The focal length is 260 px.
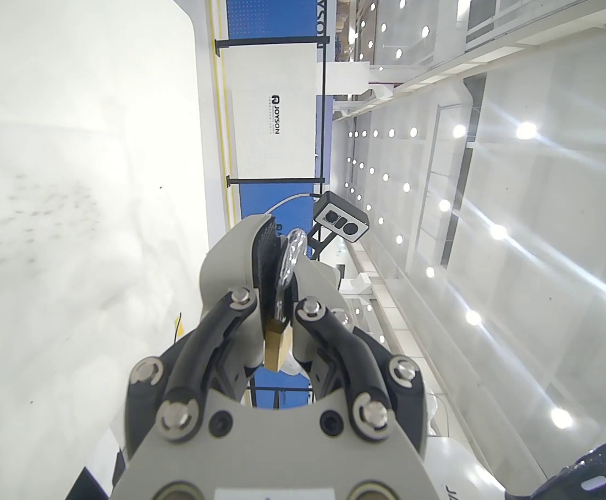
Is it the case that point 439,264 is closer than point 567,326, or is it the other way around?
point 567,326

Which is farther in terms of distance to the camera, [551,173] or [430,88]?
[430,88]

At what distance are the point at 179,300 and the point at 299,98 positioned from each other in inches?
113.43

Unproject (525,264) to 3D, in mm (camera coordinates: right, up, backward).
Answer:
(3019, -195, -3630)

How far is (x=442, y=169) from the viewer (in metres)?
4.872

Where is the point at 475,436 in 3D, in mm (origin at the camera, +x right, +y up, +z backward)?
(2877, -3098, -4402)

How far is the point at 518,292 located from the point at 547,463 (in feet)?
7.501

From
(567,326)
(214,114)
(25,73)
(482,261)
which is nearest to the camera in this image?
(25,73)

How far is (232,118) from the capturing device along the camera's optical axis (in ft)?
9.447

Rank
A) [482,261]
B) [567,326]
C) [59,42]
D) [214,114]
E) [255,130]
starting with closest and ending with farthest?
1. [59,42]
2. [214,114]
3. [255,130]
4. [567,326]
5. [482,261]

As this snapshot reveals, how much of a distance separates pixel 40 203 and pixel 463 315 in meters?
5.488

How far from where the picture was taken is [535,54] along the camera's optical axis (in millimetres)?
3134

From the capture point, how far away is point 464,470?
39.6 cm

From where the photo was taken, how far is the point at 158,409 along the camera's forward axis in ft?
0.210

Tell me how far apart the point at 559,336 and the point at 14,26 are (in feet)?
15.676

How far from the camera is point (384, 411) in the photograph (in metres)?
0.063

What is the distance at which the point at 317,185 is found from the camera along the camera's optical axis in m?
3.272

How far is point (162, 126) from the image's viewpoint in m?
0.420

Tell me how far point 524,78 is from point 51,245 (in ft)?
16.333

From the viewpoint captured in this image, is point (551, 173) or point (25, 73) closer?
point (25, 73)

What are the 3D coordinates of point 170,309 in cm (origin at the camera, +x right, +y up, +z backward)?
(-25.6, -11.6, -49.0)

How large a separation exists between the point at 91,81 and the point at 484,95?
5.200m

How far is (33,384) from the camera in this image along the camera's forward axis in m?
0.208
